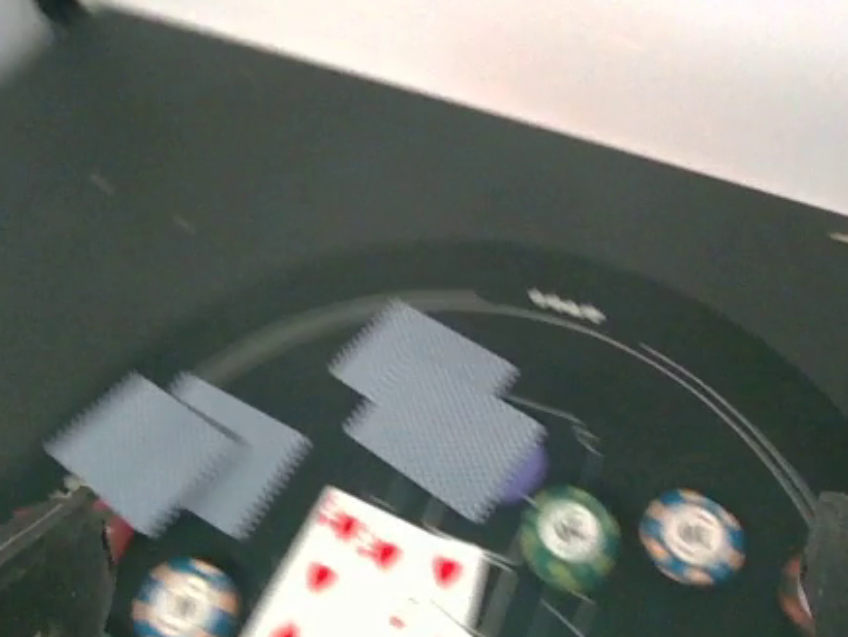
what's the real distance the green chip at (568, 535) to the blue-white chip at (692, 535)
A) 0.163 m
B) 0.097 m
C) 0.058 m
C)

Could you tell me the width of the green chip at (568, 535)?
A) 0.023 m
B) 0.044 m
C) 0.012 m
B)

